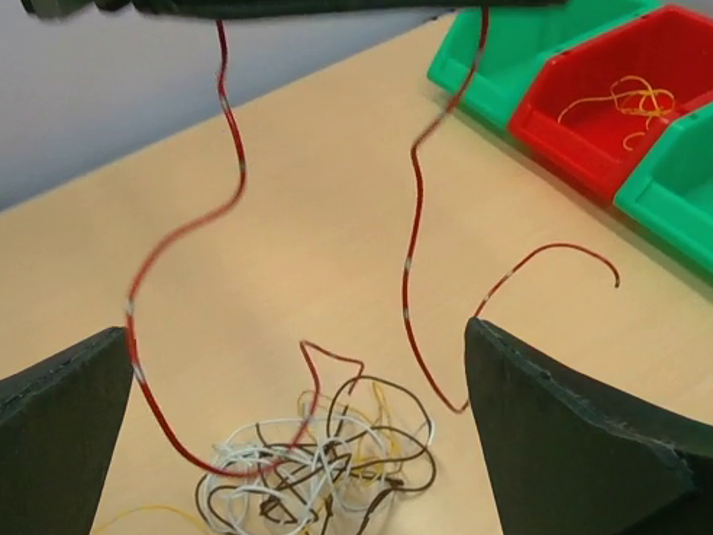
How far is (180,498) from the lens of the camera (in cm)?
34.6

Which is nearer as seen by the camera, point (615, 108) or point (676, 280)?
point (676, 280)

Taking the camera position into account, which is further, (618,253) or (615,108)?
(615,108)

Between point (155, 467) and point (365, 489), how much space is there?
0.136m

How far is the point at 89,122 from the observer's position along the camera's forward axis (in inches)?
24.42

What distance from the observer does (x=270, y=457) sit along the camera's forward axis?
1.171ft

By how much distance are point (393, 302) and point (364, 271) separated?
0.039m

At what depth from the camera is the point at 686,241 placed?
1.324 ft

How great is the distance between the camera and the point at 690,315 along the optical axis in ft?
1.302

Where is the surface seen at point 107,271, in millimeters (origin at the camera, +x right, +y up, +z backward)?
(-218, -4, -488)

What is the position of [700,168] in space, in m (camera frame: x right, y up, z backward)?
(0.267, 0.077, -0.460)

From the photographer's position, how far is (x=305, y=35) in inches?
27.72

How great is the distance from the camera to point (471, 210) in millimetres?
485

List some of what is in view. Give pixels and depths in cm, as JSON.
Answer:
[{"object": "red bin", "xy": [706, 34], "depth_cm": 49.7}]

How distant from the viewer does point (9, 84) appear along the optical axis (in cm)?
55.4

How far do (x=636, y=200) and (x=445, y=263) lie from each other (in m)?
0.144

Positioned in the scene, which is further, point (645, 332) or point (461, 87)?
point (461, 87)

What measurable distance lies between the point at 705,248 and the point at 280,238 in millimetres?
312
